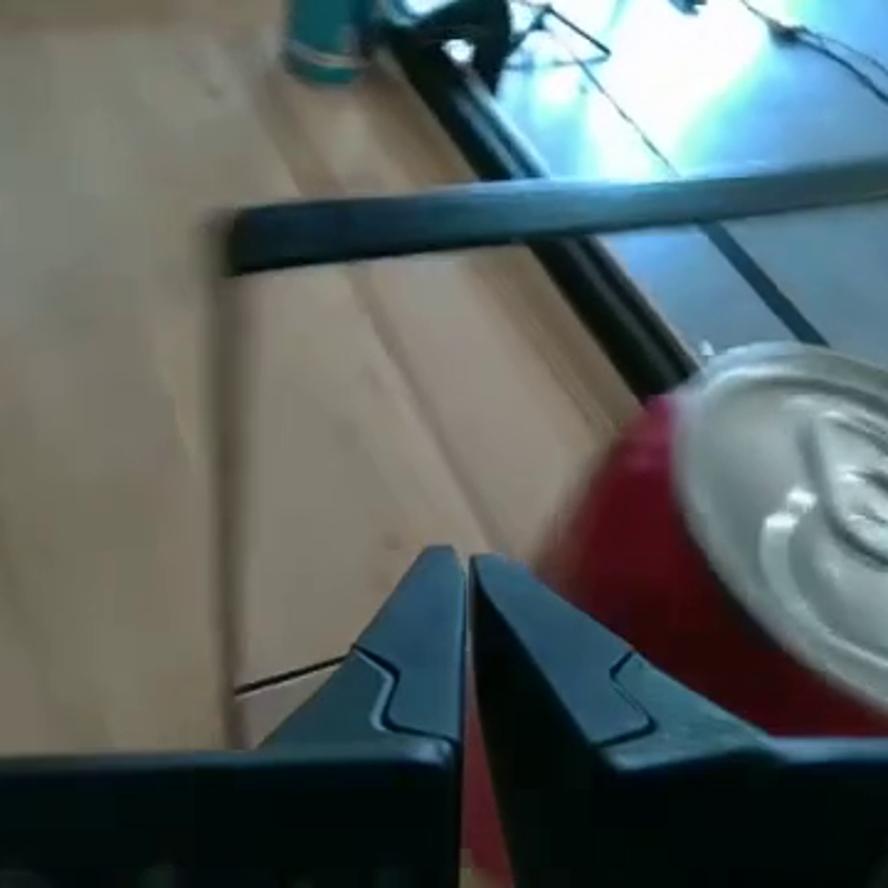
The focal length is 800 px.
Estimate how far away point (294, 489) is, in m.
0.283
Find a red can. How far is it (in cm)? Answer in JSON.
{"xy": [817, 551], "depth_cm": 11.3}
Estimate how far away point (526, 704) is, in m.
0.074
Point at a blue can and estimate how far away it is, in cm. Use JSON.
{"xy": [312, 62], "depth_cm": 42.3}
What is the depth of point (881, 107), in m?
2.576
